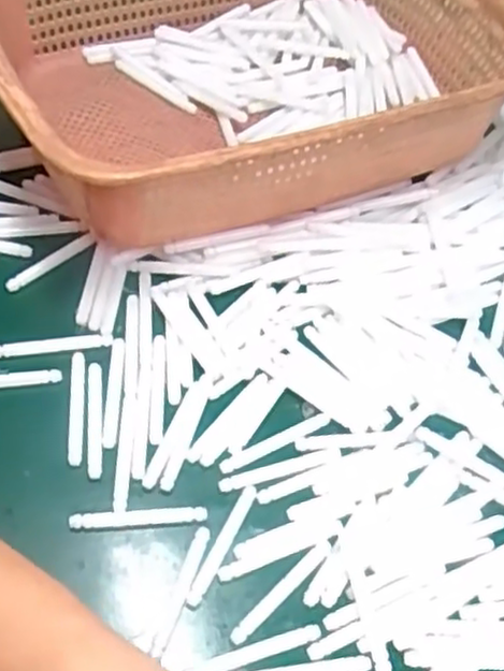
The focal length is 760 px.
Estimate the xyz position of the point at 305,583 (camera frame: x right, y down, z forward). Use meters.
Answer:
(0.022, 0.103, 0.311)

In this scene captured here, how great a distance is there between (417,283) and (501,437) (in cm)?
9.1

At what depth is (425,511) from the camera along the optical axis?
335 millimetres

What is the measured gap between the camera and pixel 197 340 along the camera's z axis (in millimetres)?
372

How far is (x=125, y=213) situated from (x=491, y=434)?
0.660ft

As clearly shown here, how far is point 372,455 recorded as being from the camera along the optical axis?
1.144ft

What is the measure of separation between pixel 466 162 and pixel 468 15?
0.09 metres

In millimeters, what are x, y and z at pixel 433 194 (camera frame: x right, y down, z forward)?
(101, -78, 438)

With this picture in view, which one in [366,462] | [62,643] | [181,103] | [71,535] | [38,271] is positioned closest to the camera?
[62,643]

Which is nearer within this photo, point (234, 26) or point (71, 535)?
point (71, 535)

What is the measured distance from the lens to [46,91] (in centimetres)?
45.8

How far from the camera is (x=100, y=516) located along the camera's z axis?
12.45 inches

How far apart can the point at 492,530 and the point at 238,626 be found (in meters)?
0.12

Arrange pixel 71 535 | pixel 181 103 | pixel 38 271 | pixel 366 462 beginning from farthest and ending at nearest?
pixel 181 103, pixel 38 271, pixel 366 462, pixel 71 535

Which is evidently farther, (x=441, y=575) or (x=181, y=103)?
(x=181, y=103)

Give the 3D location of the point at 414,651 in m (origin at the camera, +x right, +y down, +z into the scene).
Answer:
(0.064, 0.126, 0.299)

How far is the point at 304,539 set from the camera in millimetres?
321

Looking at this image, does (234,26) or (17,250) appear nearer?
(17,250)

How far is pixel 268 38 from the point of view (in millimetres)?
496

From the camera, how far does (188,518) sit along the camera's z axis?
322 mm

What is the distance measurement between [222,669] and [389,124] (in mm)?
251

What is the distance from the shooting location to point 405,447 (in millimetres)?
351

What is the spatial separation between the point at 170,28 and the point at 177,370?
0.825 ft
